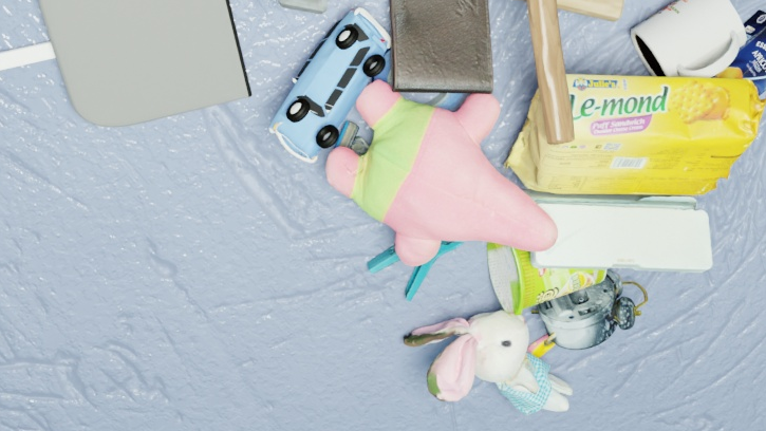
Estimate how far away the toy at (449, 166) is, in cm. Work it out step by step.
Edge pixels: (363, 89), (555, 240)
True span ≈ 24.0 cm
Apparent span = √((555 - 363)² + (240 - 89)²) = 244 px
Focal length ≈ 970 px
Distance from the camera = focal length · true span / apparent span = 970 · 24.0 / 244 = 95.4 cm
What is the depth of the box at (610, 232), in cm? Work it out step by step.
Edge pixels: (531, 256), (713, 261)
True span ≈ 19.2 cm
Apparent span = √((713 - 531)² + (261 - 256)²) = 182 px
Distance from the camera = focal length · true span / apparent span = 970 · 19.2 / 182 = 102.3 cm
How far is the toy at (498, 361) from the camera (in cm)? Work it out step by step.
Edge pixels: (404, 336), (568, 408)
True span ≈ 19.8 cm
Apparent span = √((568 - 404)² + (408 - 336)²) = 179 px
Distance from the camera = focal length · true span / apparent span = 970 · 19.8 / 179 = 107.3 cm
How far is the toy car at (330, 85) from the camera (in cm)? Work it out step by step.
Edge pixels: (378, 22), (288, 152)
True span ≈ 14.9 cm
Apparent span = √((378 - 288)² + (152 - 22)²) = 158 px
Distance from the camera = focal length · true span / apparent span = 970 · 14.9 / 158 = 91.5 cm
